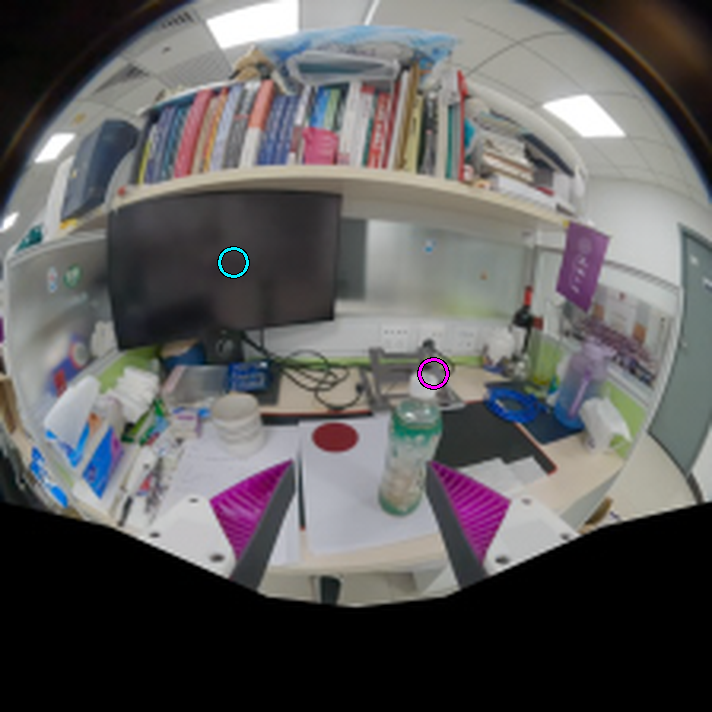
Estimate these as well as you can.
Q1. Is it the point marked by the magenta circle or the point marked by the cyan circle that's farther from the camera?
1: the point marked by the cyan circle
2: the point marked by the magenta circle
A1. 2

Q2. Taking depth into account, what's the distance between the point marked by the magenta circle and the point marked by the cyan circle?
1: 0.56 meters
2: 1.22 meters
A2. 1

